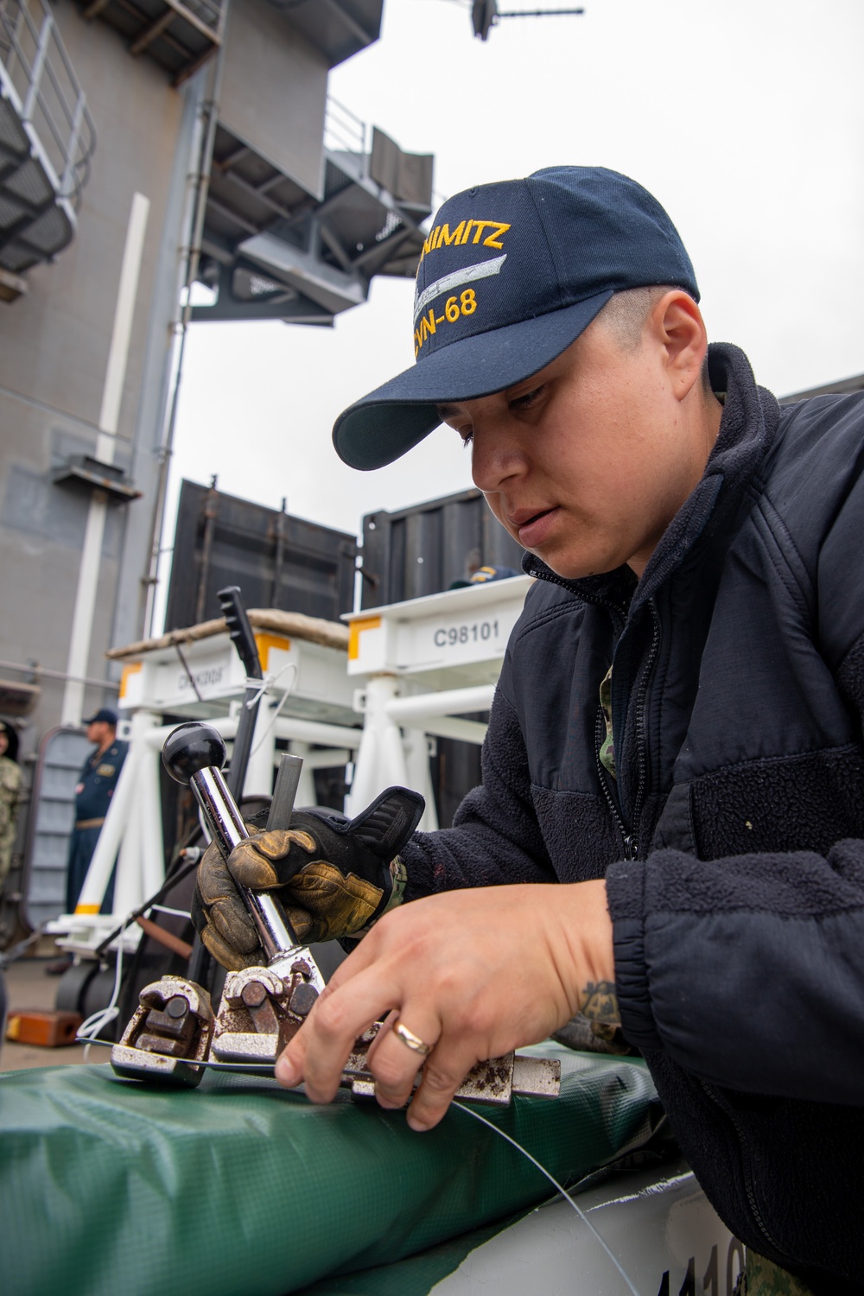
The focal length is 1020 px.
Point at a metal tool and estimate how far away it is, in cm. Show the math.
Location: (282, 975)
Edges: (162, 749), (496, 1103)
Apparent span = √((496 − 162)² + (1103 − 749)²) = 487 px
True span ≈ 28.9 cm
Depth = focal length × true span ÷ apparent span = 1020 × 28.9 ÷ 487 = 60.5 cm
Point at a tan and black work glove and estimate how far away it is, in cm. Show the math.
Location: (308, 876)
Edges: (194, 923), (422, 811)
Apparent span = √((422 − 194)² + (923 − 811)²) = 254 px
True span ≈ 18.3 cm
Depth = focal length × true span ÷ apparent span = 1020 × 18.3 ÷ 254 = 73.5 cm
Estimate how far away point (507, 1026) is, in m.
0.51
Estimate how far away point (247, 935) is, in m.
0.69
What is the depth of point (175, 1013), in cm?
60.6
